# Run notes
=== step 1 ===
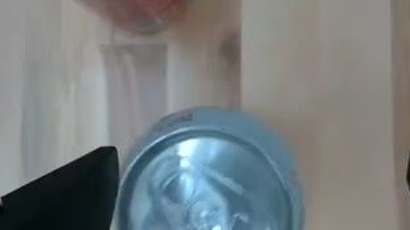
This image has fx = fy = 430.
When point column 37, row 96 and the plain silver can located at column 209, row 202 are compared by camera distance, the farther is point column 37, row 96.
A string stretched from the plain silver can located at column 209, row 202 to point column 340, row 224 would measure 148 mm.
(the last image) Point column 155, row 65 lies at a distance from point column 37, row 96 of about 71 mm.
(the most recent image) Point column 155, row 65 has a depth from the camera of 251 mm.
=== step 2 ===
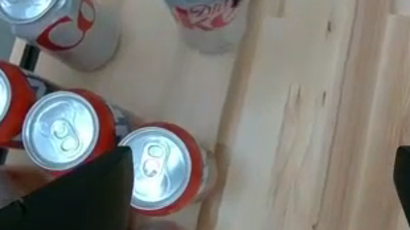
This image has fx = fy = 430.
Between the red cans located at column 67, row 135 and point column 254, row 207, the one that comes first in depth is the red cans located at column 67, row 135.
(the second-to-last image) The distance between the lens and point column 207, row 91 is 249 mm.
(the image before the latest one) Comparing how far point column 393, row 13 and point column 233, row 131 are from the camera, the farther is point column 393, row 13.
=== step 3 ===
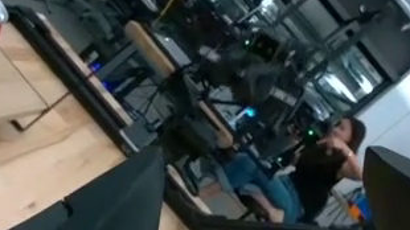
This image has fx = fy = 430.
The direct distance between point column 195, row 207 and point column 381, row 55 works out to 3764 mm.
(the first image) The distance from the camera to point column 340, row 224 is 242 mm.
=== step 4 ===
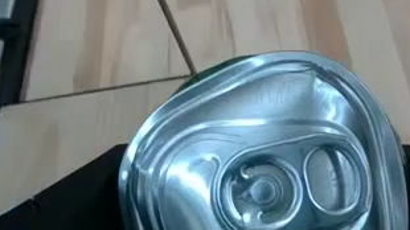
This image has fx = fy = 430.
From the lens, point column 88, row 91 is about 480 mm away.
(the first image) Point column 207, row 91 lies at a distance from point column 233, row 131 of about 125 mm.
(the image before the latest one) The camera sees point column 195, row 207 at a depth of 821 mm.
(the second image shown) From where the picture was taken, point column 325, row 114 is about 445 mm away.
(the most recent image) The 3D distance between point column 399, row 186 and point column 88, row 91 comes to 426 mm.
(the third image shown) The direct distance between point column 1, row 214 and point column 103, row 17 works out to 3603 mm.
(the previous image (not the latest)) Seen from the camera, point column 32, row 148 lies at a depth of 546 mm.
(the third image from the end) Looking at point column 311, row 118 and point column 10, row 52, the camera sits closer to point column 311, row 118.
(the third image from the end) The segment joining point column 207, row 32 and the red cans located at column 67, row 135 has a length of 144 mm.
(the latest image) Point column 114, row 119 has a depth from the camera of 437 mm.
